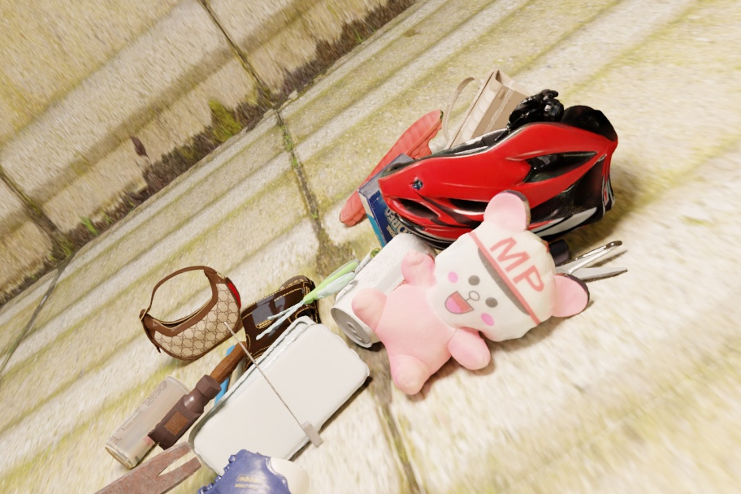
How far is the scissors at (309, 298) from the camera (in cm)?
93.0
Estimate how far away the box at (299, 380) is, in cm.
84.3
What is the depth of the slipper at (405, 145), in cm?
125.7
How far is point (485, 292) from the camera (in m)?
0.710
